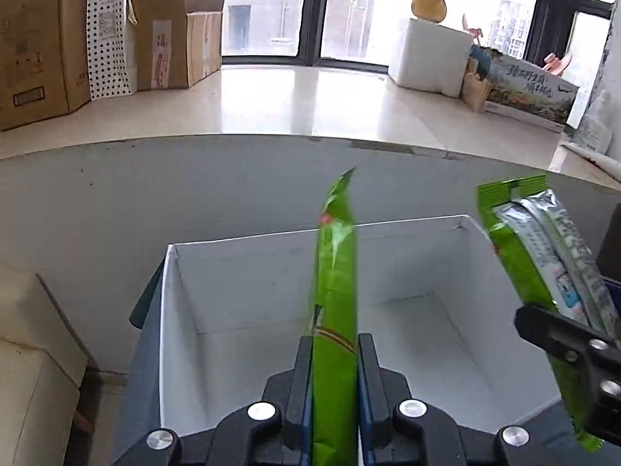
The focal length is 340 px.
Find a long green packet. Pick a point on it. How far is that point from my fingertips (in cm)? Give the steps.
Where the fingertips would meet: pixel (334, 346), depth ≈ 13.1 cm
Long green packet: pixel (333, 313), depth ≈ 10.5 cm
Forward = object depth - fingertip depth = 10.5 - 13.1 = -2.6 cm
Right of the fingertips ≈ 0.0 cm
Down from the fingertips ≈ -1.8 cm
Straight-line distance = sqrt(forward^2 + right^2 + down^2) = sqrt((-2.6)^2 + 0.0^2 + (-1.8)^2) = 3.2 cm
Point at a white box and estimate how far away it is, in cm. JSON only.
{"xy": [437, 303], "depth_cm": 38.8}
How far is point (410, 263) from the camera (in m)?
0.344
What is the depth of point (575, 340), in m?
0.113
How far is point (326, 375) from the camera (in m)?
0.094
